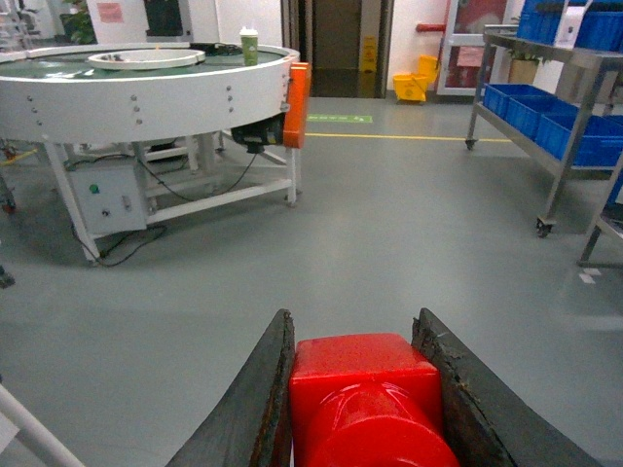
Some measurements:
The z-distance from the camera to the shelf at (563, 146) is 6.6ft.
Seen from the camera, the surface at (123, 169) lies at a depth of 5.6ft.
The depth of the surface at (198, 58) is 7.2ft.
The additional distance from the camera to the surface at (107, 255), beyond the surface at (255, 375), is 6.3ft.
